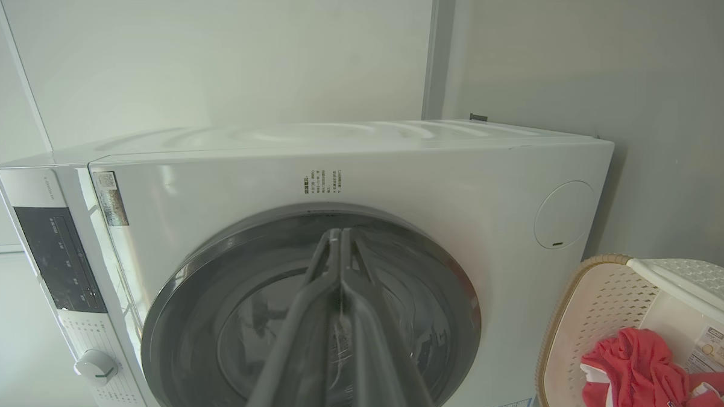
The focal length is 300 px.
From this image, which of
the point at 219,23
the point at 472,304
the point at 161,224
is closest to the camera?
the point at 161,224

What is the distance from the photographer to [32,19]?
2.311 feet

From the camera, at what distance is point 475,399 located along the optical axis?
0.564m

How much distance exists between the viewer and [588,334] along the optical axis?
0.426 m

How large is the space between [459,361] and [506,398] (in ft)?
0.729

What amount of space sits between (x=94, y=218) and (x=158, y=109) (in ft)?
1.993

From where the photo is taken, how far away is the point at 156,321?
366 mm

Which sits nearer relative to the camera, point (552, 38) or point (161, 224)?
point (161, 224)

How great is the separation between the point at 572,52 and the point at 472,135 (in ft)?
0.820

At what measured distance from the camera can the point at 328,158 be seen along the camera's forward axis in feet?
1.207

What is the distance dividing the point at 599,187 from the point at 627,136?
8.3 cm

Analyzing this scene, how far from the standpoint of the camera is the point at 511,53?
0.704 metres

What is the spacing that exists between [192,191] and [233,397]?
0.340 metres

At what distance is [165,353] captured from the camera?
0.378m

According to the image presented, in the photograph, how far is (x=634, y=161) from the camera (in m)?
0.440

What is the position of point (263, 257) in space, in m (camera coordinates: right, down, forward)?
(-0.127, 0.069, 0.373)

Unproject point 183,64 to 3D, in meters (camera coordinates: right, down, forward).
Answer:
(-0.478, -0.371, 0.804)

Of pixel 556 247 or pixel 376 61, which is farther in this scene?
pixel 376 61

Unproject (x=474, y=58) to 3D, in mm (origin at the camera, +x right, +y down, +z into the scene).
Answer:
(311, -401, 861)

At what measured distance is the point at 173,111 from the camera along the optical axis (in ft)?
2.742

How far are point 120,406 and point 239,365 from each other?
0.810 feet

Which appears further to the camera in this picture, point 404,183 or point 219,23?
point 219,23

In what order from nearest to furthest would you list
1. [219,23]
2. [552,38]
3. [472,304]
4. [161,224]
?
[161,224] → [472,304] → [552,38] → [219,23]
